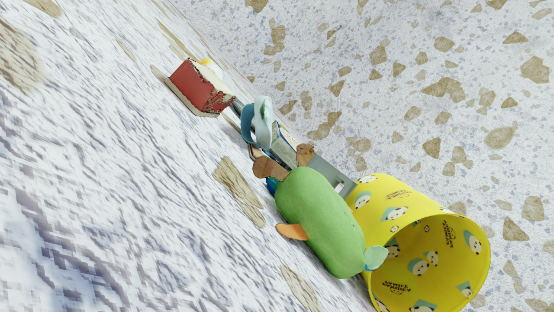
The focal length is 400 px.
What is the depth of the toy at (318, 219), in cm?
64.7
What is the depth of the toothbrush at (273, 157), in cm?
97.6
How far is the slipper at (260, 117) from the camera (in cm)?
89.6
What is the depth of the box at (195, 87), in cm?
74.7
